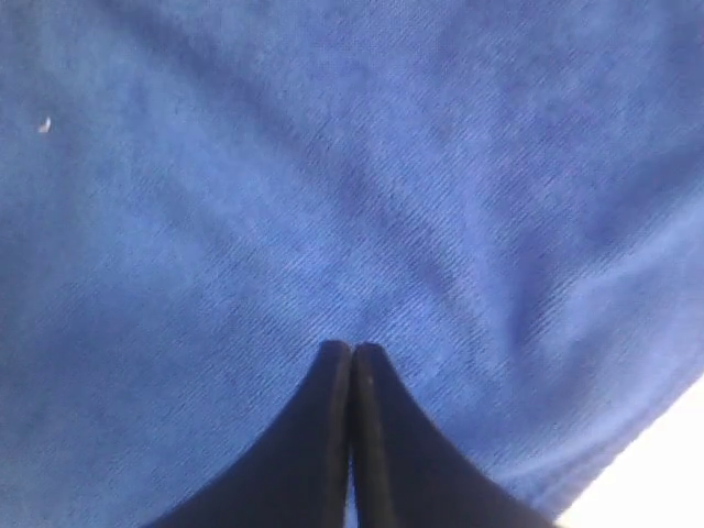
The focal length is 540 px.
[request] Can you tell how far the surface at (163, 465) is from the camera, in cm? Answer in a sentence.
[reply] The surface at (163, 465) lies at roughly 17.1 centimetres from the camera.
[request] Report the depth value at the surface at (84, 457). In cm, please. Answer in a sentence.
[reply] The z-distance from the camera to the surface at (84, 457) is 17.5 centimetres.
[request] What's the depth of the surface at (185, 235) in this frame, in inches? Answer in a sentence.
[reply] The z-distance from the camera to the surface at (185, 235) is 6.7 inches.
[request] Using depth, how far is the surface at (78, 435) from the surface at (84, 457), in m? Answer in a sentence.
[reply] Between the surface at (78, 435) and the surface at (84, 457), the distance is 0.007 metres.
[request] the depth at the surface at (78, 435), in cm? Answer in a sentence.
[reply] The camera is separated from the surface at (78, 435) by 17.6 centimetres.
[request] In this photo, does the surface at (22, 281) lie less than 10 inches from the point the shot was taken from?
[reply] yes
